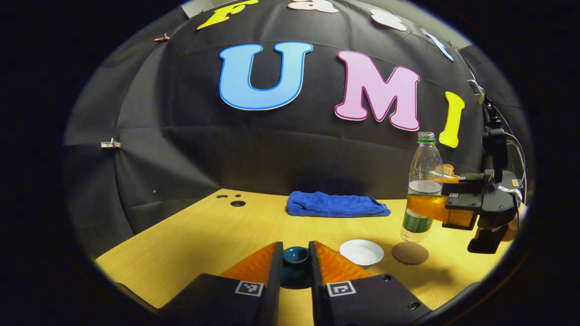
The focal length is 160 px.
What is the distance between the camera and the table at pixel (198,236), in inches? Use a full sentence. The camera sees the table at pixel (198,236) at a depth of 10.8 in.
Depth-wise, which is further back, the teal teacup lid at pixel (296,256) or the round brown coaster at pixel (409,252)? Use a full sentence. Comparing the teal teacup lid at pixel (296,256) with the round brown coaster at pixel (409,252), the object at greater depth is the round brown coaster.
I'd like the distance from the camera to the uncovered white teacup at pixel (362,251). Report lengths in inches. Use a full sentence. Along the camera's viewing axis, the uncovered white teacup at pixel (362,251) is 8.6 in out.
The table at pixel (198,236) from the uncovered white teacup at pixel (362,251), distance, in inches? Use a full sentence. The 3D distance between the table at pixel (198,236) and the uncovered white teacup at pixel (362,251) comes to 13.4 in.
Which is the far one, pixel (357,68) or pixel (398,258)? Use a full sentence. As for pixel (357,68) and pixel (398,258), the farther away is pixel (357,68).
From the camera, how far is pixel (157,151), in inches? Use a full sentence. Seen from the camera, pixel (157,151) lies at a depth of 19.5 in.
